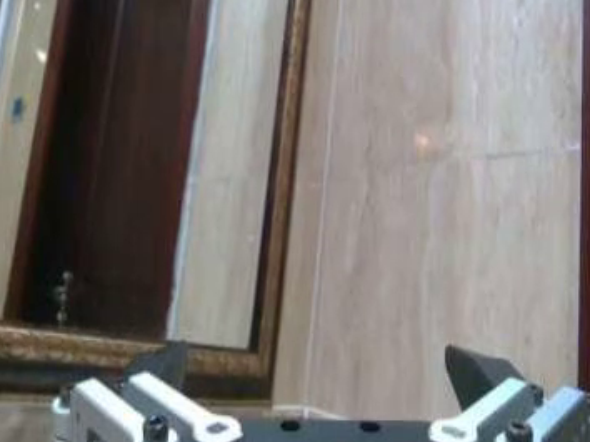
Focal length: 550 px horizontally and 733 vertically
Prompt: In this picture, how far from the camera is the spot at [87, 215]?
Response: The spot at [87, 215] sits about 157.7 cm away.

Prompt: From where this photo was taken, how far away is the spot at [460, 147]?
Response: I'd estimate 73.6 cm.

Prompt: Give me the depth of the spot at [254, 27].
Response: Roughly 104.1 cm.

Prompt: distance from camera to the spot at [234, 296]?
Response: 95.3 cm or so.

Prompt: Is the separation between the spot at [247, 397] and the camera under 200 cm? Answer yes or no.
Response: yes

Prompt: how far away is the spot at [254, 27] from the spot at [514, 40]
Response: They're about 50.5 cm apart.

